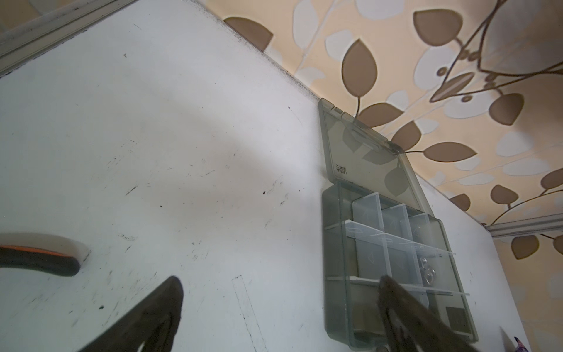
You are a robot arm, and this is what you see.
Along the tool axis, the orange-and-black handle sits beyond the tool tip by 1.7 inches.
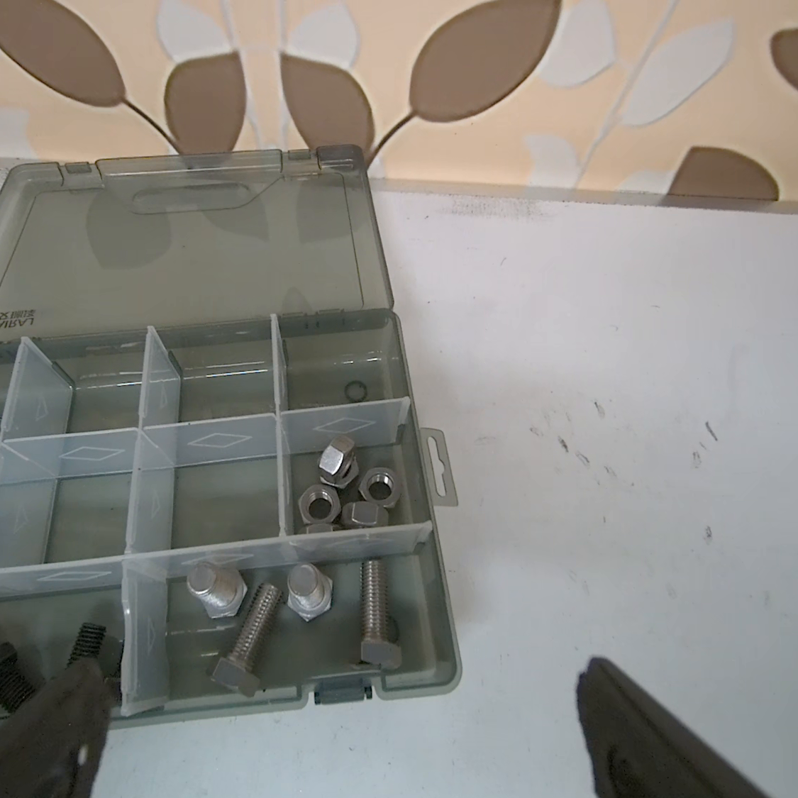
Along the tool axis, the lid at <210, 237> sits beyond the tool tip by 13.8 inches.
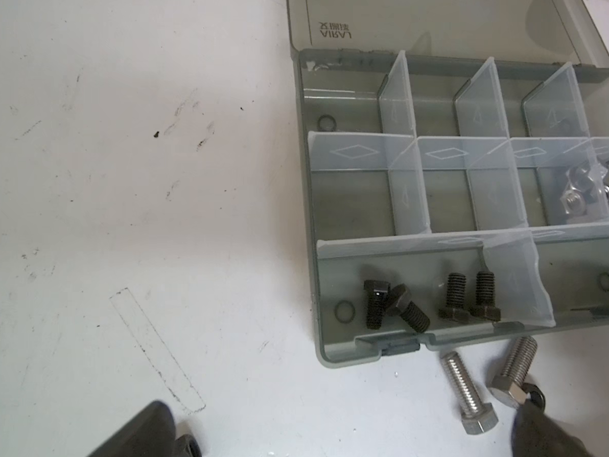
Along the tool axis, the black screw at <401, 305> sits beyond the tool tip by 5.0 inches.
